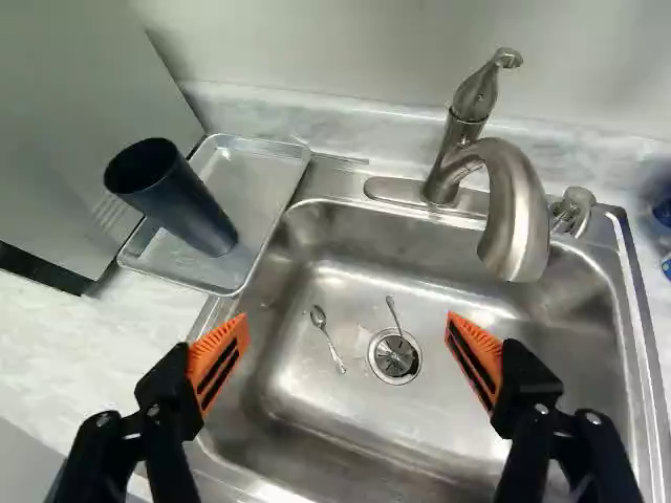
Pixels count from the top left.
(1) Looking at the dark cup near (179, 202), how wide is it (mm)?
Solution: 84mm
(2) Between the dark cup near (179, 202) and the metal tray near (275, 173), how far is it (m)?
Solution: I get 0.225m.
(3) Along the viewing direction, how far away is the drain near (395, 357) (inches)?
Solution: The drain near (395, 357) sits about 21.1in away.
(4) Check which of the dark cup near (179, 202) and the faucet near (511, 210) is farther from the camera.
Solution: the dark cup
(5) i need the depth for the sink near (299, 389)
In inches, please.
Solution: Its depth is about 20.4in.
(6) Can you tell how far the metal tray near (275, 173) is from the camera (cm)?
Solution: Estimated at 49.2cm.
